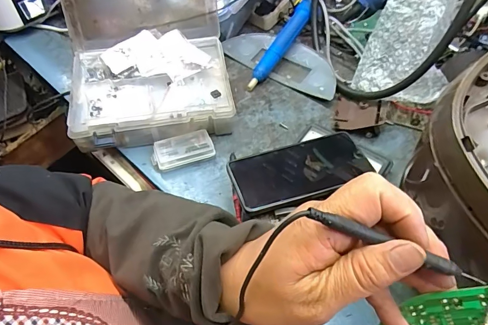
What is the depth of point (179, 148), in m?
0.51
